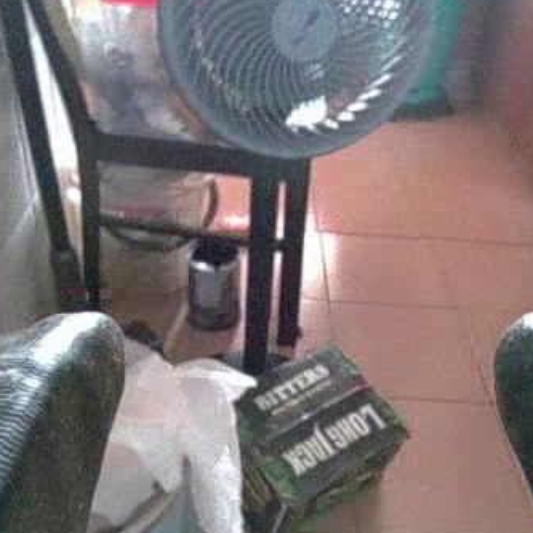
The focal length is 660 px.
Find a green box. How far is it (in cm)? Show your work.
Location: (322, 436)
Edges: (266, 376), (338, 499)
Span in the image = sqrt((338 - 266)**2 + (499 - 376)**2) = 143 px
Real span ~ 20.1 cm
Depth = focal length * real span / span in the image = 660 * 20.1 / 143 = 92.8 cm
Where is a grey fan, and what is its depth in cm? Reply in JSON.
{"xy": [298, 24], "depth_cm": 56.5}
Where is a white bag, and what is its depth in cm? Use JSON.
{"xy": [178, 424], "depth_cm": 54.1}
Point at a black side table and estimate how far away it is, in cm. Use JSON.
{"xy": [266, 252], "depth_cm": 87.7}
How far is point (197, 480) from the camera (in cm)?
57.8
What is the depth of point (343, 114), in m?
0.612
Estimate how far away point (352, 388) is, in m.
0.955
